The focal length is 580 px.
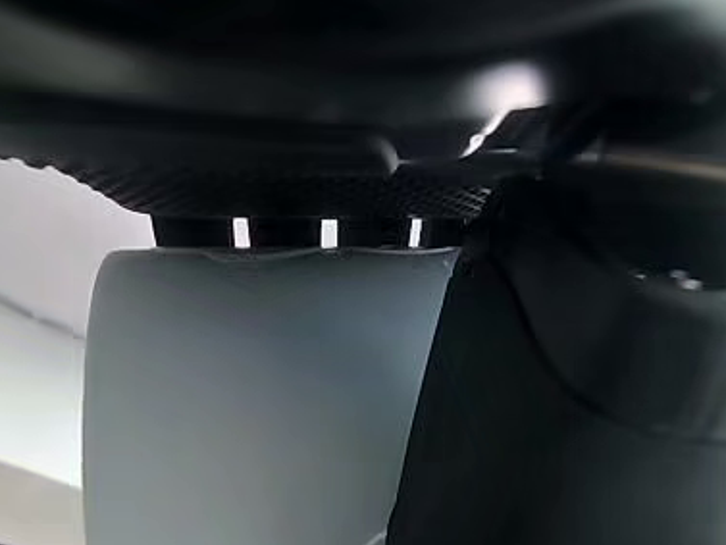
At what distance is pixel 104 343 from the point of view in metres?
0.08

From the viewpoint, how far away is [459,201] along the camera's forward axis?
0.08 meters

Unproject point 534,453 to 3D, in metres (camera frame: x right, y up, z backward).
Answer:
(0.019, -0.020, -0.062)

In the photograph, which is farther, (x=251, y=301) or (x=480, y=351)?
(x=251, y=301)

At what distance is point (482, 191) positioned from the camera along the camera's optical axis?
3.08 inches

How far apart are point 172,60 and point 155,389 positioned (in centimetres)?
4.8

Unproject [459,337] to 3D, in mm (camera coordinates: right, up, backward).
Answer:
(12, -8, -70)

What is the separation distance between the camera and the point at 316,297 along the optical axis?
9.2cm

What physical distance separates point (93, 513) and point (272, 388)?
0.03 meters

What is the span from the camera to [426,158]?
6.7 centimetres

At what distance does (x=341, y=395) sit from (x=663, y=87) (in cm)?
5.5

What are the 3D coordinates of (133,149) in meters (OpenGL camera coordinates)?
(-0.025, 0.013, -0.065)

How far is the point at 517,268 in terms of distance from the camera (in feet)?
0.20

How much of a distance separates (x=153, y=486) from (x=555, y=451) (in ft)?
0.18

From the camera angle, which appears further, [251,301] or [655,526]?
[251,301]

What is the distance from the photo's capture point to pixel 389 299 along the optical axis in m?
0.09

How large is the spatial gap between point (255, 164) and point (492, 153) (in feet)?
0.09

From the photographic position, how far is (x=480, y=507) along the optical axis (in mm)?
68

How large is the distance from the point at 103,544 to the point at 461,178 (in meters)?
0.07

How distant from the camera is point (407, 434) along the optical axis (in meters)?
0.08
